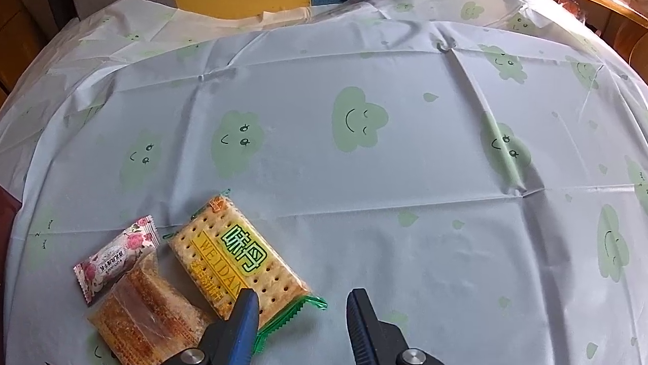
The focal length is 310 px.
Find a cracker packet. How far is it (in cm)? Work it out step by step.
Location: (220, 247)
Opposite edges: (212, 306), (273, 249)
Size in pixels = √((273 − 212)² + (306 − 249)²) = 83 px
True size ≈ 4.8 cm
Distance from the camera = focal length × true size ÷ size in pixels = 310 × 4.8 ÷ 83 = 17.9 cm
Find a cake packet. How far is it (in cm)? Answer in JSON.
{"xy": [99, 270], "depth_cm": 19.1}
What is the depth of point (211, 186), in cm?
22.5
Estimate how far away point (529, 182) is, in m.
0.187
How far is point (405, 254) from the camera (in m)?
0.181
